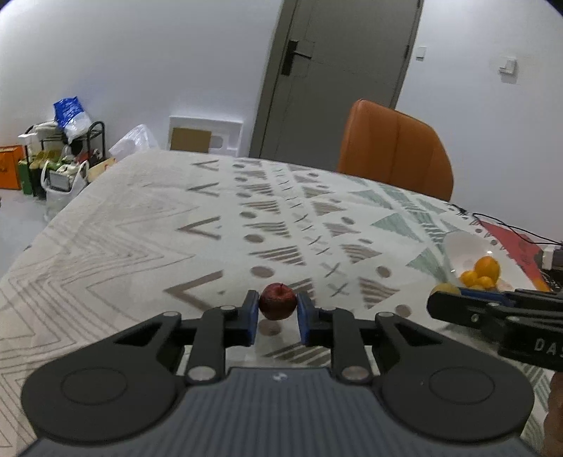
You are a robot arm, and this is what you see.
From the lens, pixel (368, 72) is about 136.1 cm away.
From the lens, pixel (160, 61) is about 116.7 cm away.
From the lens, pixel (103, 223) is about 21.4 cm away.
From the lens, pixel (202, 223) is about 25.0 cm away.
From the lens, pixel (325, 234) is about 27.8 cm away.
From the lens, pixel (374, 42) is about 124.1 cm away.
